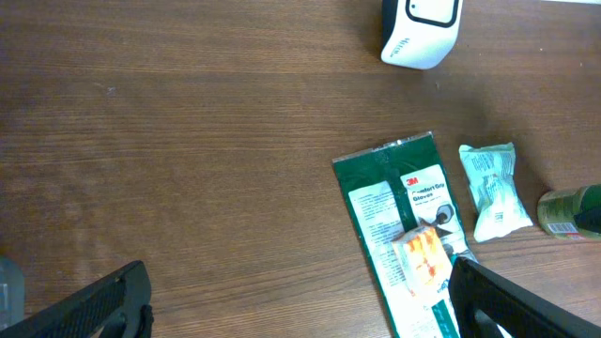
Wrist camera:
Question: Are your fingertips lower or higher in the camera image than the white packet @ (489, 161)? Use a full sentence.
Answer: In the camera image, the fingertips appear lower than the white packet @ (489, 161).

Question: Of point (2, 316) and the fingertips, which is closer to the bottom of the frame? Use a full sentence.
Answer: Point (2, 316) is closer to the bottom edge than the fingertips.

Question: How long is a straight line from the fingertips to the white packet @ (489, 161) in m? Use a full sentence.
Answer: The distance separating the white packet @ (489, 161) from the fingertips is 0.376m.

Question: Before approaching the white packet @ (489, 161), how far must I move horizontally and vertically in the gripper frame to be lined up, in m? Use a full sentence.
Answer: In the gripper's frame, pointing the fingers straight at the white packet @ (489, 161) calls for a shift of 0.238m right and 0.086m down.

